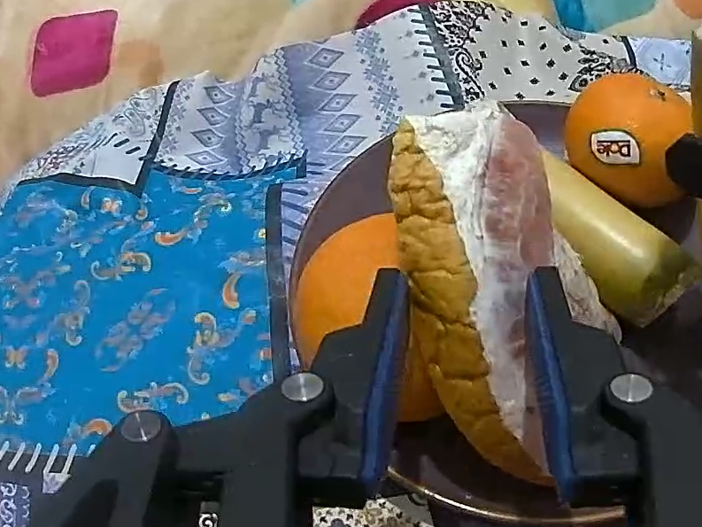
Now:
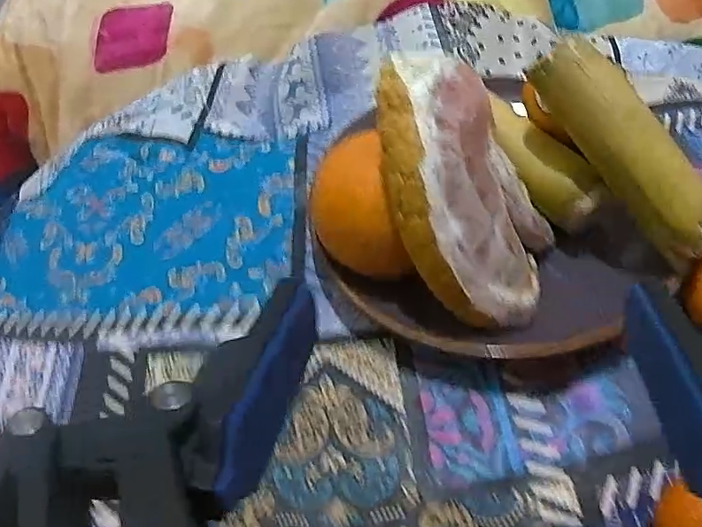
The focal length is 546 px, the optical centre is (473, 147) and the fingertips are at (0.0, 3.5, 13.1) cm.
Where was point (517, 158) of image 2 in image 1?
[579, 241]
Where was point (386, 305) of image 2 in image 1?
[412, 462]
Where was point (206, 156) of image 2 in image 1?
[153, 222]
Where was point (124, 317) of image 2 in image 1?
[70, 454]
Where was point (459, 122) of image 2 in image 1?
[518, 220]
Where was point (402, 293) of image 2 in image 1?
[431, 435]
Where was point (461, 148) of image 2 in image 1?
[524, 261]
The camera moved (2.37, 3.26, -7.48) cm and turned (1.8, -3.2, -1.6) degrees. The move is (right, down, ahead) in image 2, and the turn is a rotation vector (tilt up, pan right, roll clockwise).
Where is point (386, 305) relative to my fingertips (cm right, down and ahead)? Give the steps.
Match in image 1: (412, 462)
Lens distortion: too large to triangulate
Depth by eye: about 21.9 cm
Right of the camera: about -3.6 cm
Down from the camera: about 6.6 cm
Offset = (right, down, depth) - fingertips = (-3.6, 6.6, 21.9) - (0.0, 3.5, 13.1) = (-3.6, 3.1, 8.8) cm
Between the fingers? no
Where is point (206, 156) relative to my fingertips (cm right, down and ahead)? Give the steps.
Match in image 1: (153, 222)
Lens distortion: too large to triangulate
Depth by eye: about 30.1 cm
Right of the camera: about -16.1 cm
Down from the camera: about 0.5 cm
Offset = (right, down, depth) - fingertips = (-16.1, 0.5, 30.1) - (0.0, 3.5, 13.1) = (-16.1, -3.0, 17.0) cm
Between the fingers? no
